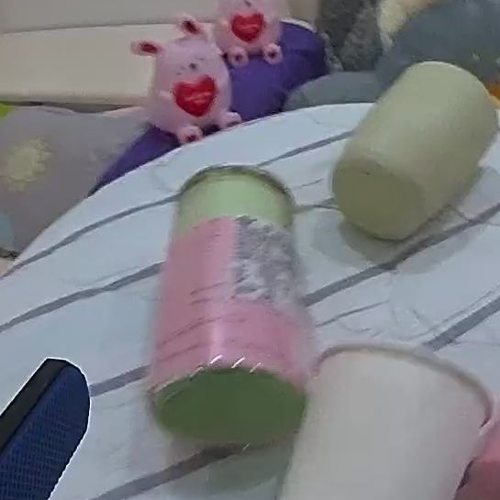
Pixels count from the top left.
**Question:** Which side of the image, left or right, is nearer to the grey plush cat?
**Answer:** Right

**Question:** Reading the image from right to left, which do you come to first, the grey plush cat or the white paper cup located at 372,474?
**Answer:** The grey plush cat

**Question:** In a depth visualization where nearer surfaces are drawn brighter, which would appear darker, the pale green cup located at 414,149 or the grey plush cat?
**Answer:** The grey plush cat

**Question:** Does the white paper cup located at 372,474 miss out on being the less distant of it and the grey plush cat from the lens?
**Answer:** No

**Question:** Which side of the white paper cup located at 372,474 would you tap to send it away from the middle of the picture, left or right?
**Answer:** Left

